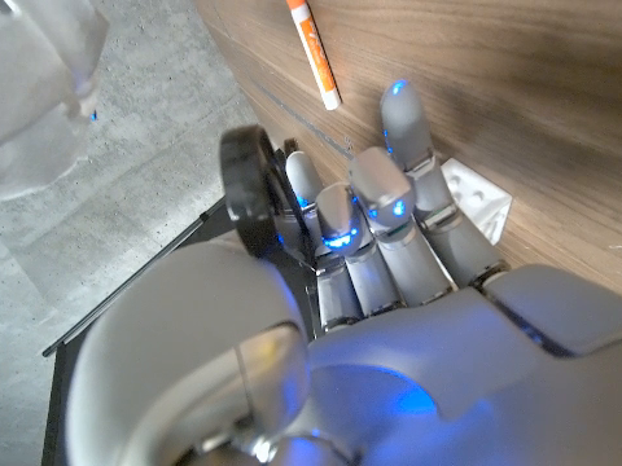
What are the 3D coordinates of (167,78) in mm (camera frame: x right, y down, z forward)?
(-372, -376, 821)

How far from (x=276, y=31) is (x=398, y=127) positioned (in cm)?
35.9

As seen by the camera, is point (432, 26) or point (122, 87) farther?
point (122, 87)

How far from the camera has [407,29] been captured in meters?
0.18

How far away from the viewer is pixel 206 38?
809 mm

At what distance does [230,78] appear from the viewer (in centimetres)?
88.2

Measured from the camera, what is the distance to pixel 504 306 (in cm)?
6.4

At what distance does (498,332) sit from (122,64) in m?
0.95

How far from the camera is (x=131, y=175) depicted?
0.91 m

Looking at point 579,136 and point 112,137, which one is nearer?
point 579,136

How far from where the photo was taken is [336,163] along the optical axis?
1.645 feet

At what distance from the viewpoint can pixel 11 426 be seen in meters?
1.23

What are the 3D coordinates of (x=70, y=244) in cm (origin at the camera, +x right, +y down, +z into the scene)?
(-70.7, 3.2, 94.6)

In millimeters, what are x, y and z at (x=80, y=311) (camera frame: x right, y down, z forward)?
(-787, 252, 1090)

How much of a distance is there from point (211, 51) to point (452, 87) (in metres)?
0.83

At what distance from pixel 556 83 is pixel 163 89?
0.92m

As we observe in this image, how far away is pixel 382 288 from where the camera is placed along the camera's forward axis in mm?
100

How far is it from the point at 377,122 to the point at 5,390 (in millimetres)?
1542

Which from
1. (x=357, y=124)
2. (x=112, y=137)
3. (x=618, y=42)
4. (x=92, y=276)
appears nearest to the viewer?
(x=618, y=42)

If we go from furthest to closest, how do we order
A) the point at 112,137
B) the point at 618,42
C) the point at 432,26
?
the point at 112,137 > the point at 432,26 > the point at 618,42

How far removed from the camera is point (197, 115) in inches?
35.46

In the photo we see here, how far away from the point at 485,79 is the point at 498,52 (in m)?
0.02

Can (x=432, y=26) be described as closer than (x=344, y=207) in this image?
No
